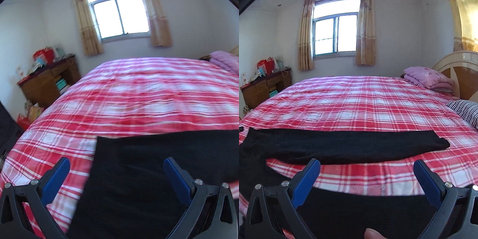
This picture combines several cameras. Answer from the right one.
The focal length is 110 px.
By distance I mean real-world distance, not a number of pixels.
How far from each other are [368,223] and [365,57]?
7.123 feet

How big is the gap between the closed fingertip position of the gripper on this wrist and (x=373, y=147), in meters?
0.198

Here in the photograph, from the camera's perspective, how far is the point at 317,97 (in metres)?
0.701

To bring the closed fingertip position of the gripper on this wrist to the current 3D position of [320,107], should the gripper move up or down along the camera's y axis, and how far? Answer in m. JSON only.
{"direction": "up", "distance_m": 0.107}

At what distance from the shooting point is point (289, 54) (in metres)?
1.958

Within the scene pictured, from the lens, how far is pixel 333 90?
828 millimetres

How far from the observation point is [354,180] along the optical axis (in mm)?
225

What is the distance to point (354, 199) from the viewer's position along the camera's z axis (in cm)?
18.2

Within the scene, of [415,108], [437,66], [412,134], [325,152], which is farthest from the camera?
[437,66]

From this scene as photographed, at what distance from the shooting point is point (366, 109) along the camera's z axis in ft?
1.762

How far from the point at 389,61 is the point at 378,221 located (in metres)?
2.299

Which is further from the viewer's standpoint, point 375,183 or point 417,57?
point 417,57

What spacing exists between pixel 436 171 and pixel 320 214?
0.275 meters

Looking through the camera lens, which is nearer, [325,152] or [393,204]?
[393,204]

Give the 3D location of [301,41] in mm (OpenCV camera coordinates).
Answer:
(-1219, -1662, 1728)

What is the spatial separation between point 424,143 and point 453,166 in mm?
128

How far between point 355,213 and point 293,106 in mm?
645

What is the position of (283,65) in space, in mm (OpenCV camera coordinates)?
(-1845, -1334, 2081)

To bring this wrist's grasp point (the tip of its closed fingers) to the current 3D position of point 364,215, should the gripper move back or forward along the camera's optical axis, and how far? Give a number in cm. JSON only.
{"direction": "forward", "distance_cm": 2.2}

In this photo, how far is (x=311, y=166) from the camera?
95mm

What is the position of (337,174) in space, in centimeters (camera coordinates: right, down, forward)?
(-5.1, 12.9, 24.1)

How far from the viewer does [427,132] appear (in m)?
0.363

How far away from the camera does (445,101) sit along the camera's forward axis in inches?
26.09

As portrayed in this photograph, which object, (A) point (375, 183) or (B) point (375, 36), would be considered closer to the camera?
(A) point (375, 183)

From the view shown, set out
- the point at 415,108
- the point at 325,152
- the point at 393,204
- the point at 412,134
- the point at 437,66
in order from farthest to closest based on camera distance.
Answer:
the point at 437,66 → the point at 415,108 → the point at 412,134 → the point at 325,152 → the point at 393,204

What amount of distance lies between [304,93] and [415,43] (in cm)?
219.3

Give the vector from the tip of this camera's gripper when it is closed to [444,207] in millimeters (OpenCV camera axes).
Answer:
(40, 7, -90)
